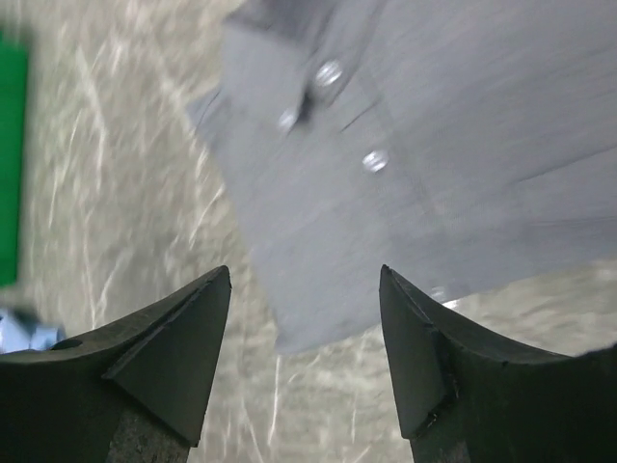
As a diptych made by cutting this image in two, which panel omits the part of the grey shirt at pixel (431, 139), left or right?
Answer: left
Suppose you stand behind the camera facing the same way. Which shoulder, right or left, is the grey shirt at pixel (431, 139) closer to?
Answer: right
